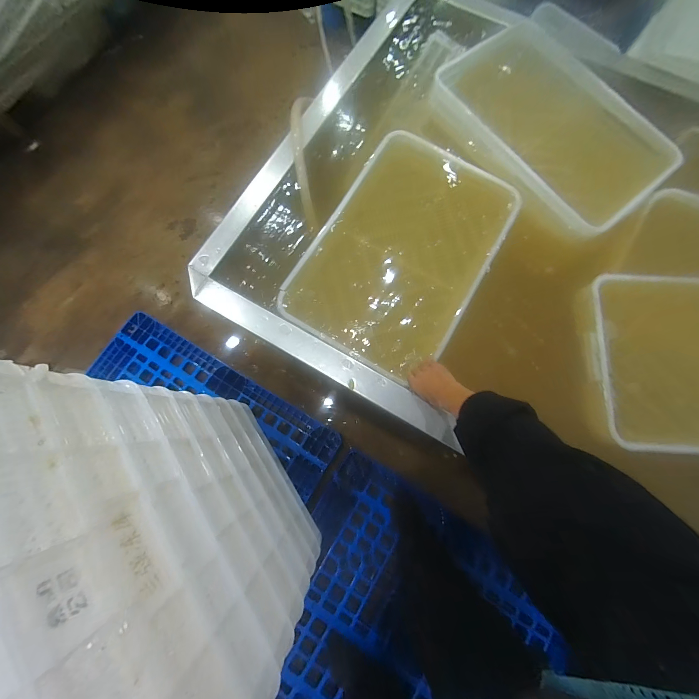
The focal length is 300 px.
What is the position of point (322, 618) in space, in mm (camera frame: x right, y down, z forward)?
(-92, 908, 1015)

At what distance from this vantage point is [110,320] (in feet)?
5.056

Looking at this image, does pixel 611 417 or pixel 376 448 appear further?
pixel 376 448

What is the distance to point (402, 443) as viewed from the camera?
1300mm

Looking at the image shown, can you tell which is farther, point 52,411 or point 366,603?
point 366,603

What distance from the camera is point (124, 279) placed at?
1613mm

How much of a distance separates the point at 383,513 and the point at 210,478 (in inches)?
27.58

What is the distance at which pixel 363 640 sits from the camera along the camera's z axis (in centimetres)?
100.0

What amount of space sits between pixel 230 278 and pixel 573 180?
1113 millimetres

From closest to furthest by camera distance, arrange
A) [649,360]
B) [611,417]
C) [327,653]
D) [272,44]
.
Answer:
[611,417] → [649,360] → [327,653] → [272,44]

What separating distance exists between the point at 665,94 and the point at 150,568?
6.395 ft

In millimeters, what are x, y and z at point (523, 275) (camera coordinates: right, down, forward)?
(433, -184, 749)

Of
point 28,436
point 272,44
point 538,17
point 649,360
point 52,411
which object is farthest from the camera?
point 272,44

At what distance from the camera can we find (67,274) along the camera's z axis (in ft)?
5.193

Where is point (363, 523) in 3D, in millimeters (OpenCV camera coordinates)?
(49, 625, 1083)

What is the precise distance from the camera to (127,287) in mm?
1597

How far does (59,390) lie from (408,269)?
744 mm

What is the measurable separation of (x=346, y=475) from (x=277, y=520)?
37.5 cm

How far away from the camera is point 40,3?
1.585 metres

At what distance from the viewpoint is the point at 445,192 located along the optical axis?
2.698 ft

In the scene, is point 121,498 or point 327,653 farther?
point 327,653

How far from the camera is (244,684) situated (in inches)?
16.20

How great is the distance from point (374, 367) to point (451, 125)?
740 mm
